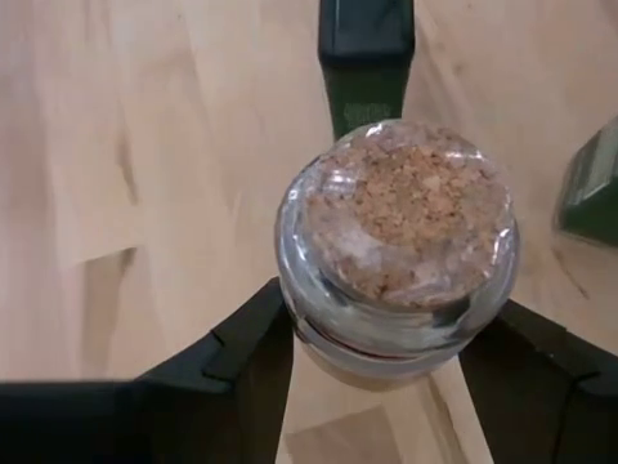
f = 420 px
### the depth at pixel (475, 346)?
~8.8 cm.

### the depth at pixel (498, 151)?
~19.9 cm.

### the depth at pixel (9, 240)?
~22.3 cm.

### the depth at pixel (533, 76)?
~20.7 cm.

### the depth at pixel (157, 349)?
~19.7 cm.

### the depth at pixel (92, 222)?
~21.9 cm.

